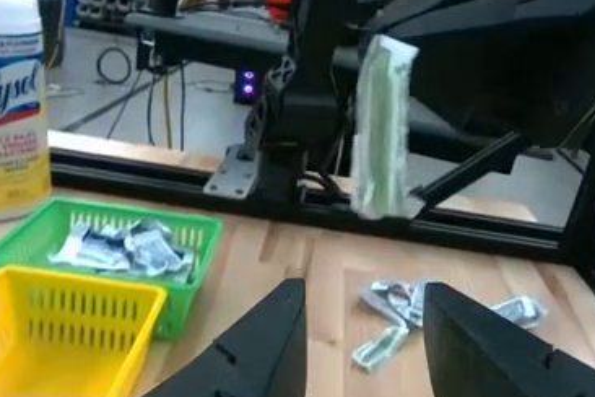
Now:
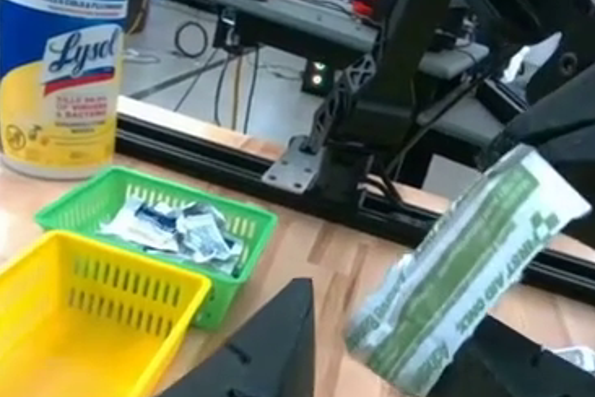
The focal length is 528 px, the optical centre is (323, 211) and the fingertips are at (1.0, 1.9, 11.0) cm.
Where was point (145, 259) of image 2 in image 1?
[99, 280]
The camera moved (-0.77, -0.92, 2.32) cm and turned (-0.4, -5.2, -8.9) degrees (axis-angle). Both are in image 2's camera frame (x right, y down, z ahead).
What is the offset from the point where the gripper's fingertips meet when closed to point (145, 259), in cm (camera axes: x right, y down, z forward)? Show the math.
Match in image 1: (99, 280)
Lens distortion: small
With the camera's turn undone = (99, 280) rotated by (0.4, 5.2, 8.9) degrees = (146, 243)
Parallax in y = 243 - 259 = -16 px
Pixels from centre = 243 - 211 = 32 px
Depth = (focal length * move down - pixels from centre * move ahead) / parallax = (528 * (-0.92) - 32 * 2.32) / (-16) = (-485.76 - 74.24) / (-16) = -560 / (-16) = 35.0 cm
Right of the camera = (x - centre x) * depth / focal length = (145 - 323) * 35.0 / 528 = -11.8 cm
Down from the camera = (y - centre y) * depth / focal length = (259 - 211) * 35.0 / 528 = 3.2 cm
From the fingertips = (right, down, depth) - fingertips = (-11.8, 3.2, 35.0) - (1.0, 1.9, 11.0) = (-12.8, 1.3, 24.0) cm
Between the fingers? no
